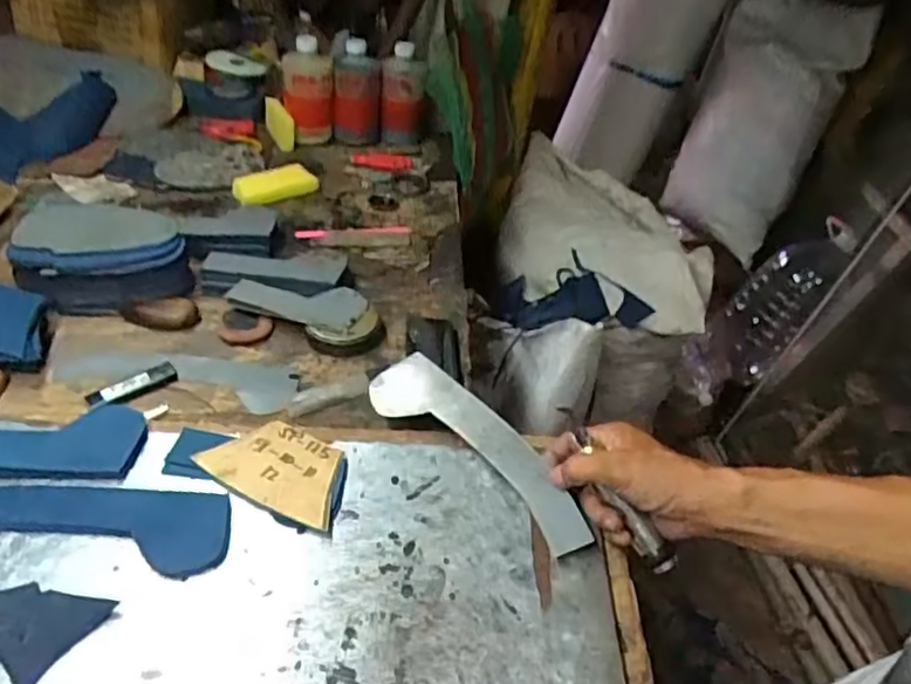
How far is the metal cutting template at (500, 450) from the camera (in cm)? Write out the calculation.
Edges: (383, 370), (594, 542)
Physical span: about 22.4 cm
Span in the image = sqrt((594 - 383)^2 + (542 - 370)^2) = 272 px
Focal length: about 700 px
Depth = focal length * physical span / span in the image = 700 * 22.4 / 272 = 57.6 cm
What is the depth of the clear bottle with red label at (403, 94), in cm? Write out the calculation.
Edges: (404, 40), (402, 147)
Physical span: about 16.7 cm
Span in the image = sqrt((404 - 402)^2 + (147 - 40)^2) = 107 px
Depth = focal length * physical span / span in the image = 700 * 16.7 / 107 = 109.3 cm
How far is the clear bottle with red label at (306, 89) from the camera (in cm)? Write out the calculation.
Edges: (306, 33), (306, 145)
Physical span: about 17.0 cm
Span in the image = 145 - 33 = 112 px
Depth = focal length * physical span / span in the image = 700 * 17.0 / 112 = 106.2 cm
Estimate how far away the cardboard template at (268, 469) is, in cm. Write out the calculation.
Edges: (193, 455), (330, 529)
Physical span: about 12.5 cm
Span in the image = sqrt((330 - 193)^2 + (529 - 455)^2) = 156 px
Depth = focal length * physical span / span in the image = 700 * 12.5 / 156 = 56.1 cm
